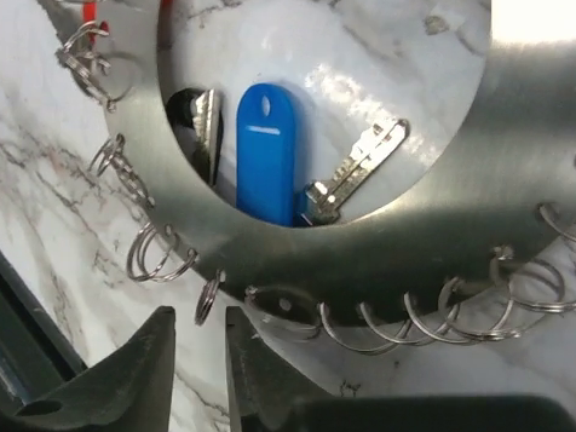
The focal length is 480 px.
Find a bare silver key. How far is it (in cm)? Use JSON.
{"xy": [378, 143], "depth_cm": 11.2}
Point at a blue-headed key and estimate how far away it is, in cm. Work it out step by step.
Pixel: (265, 113)
Endpoints: (264, 220), (268, 83)
Apparent span = sqrt((268 - 264)^2 + (220 - 83)^2) = 137 px
Real span ≈ 3.7 cm
Depth = focal length * real span / apparent span = 480 * 3.7 / 137 = 13.0 cm
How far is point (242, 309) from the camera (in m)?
0.152
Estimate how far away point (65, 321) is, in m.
0.251
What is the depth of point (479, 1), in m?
0.091
